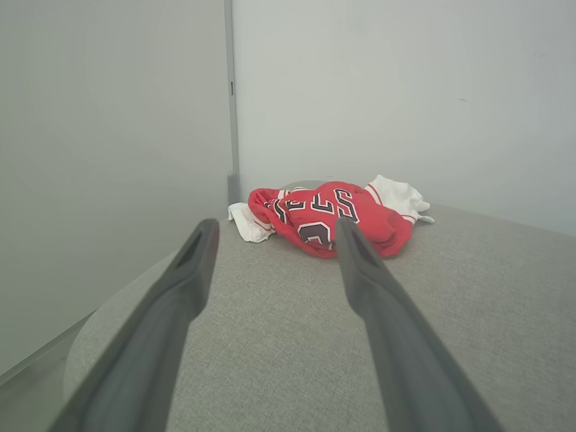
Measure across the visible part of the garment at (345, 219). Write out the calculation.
Actual size ≈ 26.0 cm
Edges: (239, 231), (418, 212)
Size in pixels = √((418 − 239)² + (231 − 212)²) = 180 px
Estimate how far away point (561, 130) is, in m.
0.523
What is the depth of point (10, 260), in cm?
51.0
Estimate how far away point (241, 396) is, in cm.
22.4
